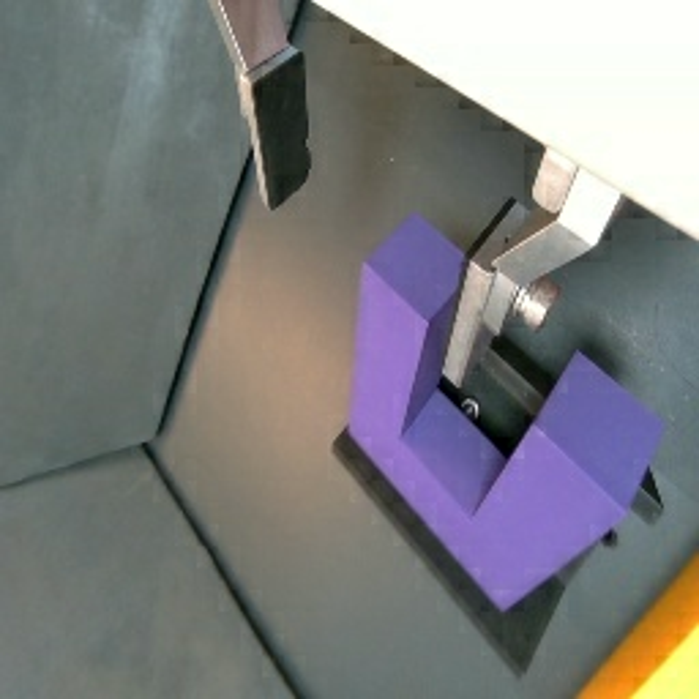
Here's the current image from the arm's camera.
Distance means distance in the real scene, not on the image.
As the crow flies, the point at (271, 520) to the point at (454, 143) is 22 cm.
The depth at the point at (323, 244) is 27 cm.
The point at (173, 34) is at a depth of 26 cm.
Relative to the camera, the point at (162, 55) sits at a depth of 27 cm.
